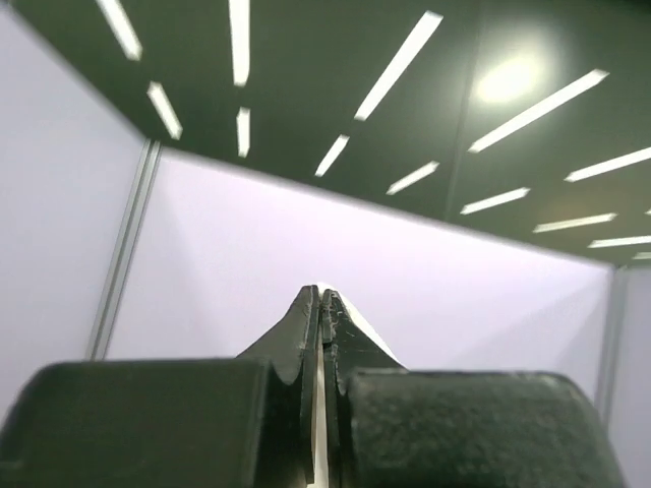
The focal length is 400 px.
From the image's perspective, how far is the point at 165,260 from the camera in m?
0.852

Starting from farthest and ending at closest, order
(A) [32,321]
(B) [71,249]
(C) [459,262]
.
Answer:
(C) [459,262] → (B) [71,249] → (A) [32,321]

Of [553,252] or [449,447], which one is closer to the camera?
[449,447]

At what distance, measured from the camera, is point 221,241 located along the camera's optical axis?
87.7 centimetres

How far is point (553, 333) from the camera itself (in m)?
1.010

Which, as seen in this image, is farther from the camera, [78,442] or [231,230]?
[231,230]

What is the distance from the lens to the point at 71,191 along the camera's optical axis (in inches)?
24.53

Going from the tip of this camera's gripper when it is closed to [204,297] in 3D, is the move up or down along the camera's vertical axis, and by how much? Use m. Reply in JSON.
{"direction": "down", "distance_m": 0.089}

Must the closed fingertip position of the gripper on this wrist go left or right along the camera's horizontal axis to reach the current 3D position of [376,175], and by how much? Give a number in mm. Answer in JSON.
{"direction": "right", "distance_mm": 123}

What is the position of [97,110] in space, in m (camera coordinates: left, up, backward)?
(0.382, 0.229, -0.653)

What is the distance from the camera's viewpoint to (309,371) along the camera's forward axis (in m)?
0.079

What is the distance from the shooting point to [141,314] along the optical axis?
834 mm

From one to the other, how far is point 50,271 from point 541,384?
0.724m

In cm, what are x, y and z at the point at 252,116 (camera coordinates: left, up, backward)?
(16.0, 28.3, -85.2)

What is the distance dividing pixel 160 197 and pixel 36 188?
32.4 centimetres

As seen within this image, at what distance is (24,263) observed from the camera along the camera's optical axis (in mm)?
542

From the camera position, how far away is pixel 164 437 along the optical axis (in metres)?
0.030

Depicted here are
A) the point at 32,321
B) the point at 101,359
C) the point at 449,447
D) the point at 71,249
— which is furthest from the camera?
the point at 101,359

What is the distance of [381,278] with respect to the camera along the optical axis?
0.938 metres

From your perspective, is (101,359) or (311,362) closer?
(311,362)

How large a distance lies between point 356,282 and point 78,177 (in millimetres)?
585

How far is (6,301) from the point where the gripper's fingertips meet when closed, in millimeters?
564

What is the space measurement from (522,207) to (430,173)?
0.256 m

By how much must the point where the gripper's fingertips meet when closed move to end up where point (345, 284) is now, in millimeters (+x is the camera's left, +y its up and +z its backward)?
(-44, -65, -771)

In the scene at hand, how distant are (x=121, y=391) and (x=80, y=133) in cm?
72.2

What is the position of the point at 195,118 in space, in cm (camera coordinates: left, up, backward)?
(30.1, 29.7, -90.6)

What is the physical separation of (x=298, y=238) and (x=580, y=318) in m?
0.768
